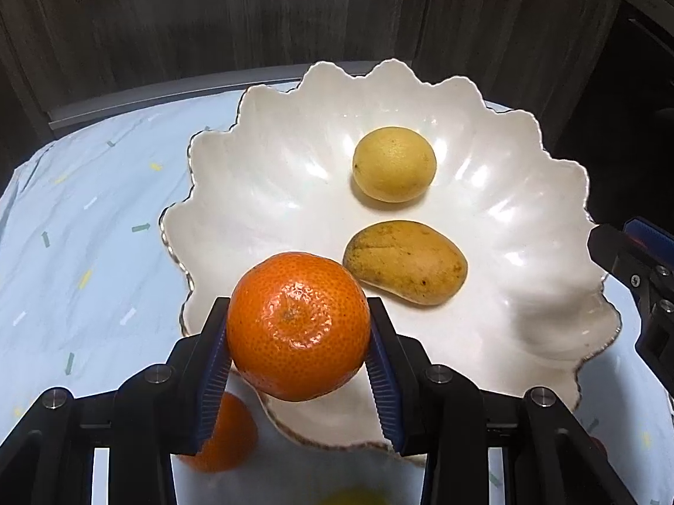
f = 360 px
**Question:** Suppose a sheet of paper hides the photo's right half. Would most of the white scalloped bowl at <524, 227> be hidden?
**Answer:** yes

**Question:** If a gradient fades the image to black at its bottom edge, which of the yellow lemon or the yellow mango would be dimmed more?
**Answer:** the yellow mango

